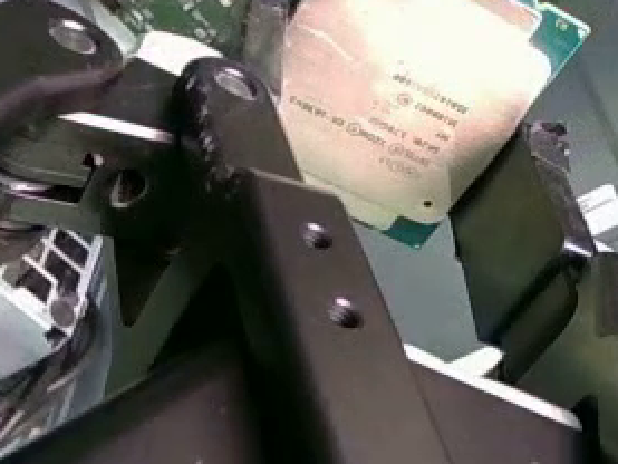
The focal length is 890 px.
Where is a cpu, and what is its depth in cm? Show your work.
Position in the image: (425, 85)
Opposite edges: (289, 8), (505, 142)
Size in the image = √((505 - 289)² + (142 - 8)²) = 254 px
True size ≈ 4.3 cm
Distance from the camera = focal length · true size / size in the image = 890 · 4.3 / 254 = 15.1 cm
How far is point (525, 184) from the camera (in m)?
0.14
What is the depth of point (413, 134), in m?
0.15
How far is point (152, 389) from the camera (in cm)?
7.2
